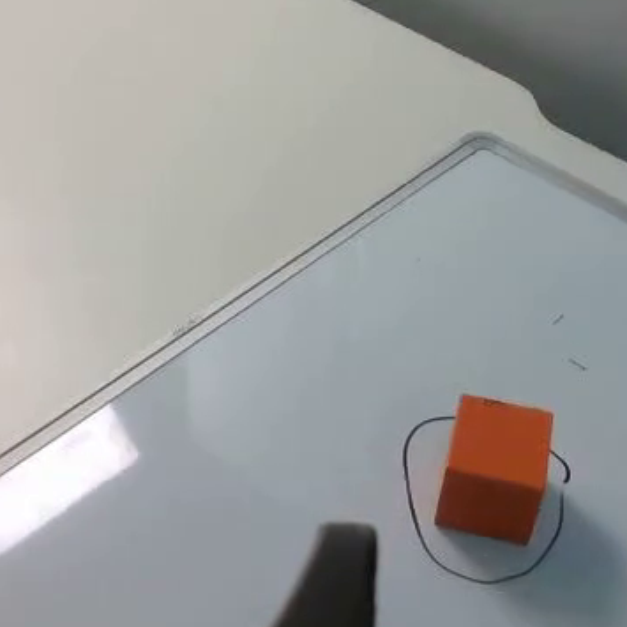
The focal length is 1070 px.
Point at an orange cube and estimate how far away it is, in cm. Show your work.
Location: (495, 477)
Endpoints: (483, 535), (510, 403)
Apparent size = sqrt((510 - 483)^2 + (535 - 403)^2) = 135 px
Physical size ≈ 6.8 cm
Distance = focal length * physical size / apparent size = 1070 * 6.8 / 135 = 53.9 cm
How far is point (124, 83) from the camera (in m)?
0.847
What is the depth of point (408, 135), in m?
0.820
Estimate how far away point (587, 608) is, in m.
0.528
